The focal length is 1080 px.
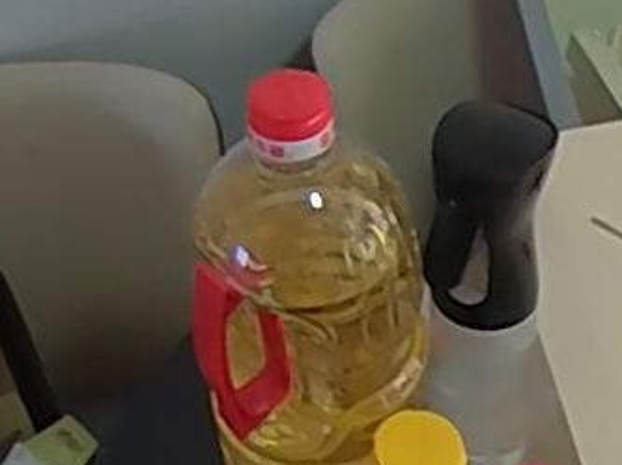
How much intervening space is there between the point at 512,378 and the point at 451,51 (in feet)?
1.058

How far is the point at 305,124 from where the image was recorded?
0.426m

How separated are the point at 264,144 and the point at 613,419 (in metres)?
0.234

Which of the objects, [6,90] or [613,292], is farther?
[6,90]

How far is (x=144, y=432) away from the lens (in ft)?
2.716

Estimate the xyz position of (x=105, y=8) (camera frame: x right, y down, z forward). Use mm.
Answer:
(-157, -171, 815)

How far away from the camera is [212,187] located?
19.50 inches

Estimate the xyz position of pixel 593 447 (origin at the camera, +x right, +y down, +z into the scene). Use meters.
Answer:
(0.137, 0.104, 0.537)

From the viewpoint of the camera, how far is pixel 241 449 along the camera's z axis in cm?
53.8

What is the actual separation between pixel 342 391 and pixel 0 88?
0.427 metres

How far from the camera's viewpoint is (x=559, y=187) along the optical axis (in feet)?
1.887

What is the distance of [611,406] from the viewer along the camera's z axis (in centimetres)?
53.7

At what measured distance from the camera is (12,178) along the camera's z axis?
0.818 meters

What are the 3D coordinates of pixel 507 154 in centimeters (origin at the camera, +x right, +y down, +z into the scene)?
(8.4, -3.4, 46.4)

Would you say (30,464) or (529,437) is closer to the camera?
(529,437)

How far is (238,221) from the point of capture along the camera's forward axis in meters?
0.515

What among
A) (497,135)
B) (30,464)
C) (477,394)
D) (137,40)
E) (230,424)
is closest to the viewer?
(497,135)

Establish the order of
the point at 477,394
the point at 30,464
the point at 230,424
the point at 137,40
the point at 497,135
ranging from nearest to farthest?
the point at 497,135 < the point at 230,424 < the point at 477,394 < the point at 30,464 < the point at 137,40

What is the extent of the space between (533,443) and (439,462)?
0.501ft

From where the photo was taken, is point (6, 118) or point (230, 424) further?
point (6, 118)

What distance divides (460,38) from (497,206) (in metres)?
0.386

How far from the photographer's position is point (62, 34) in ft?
2.743

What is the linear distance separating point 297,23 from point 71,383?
348mm
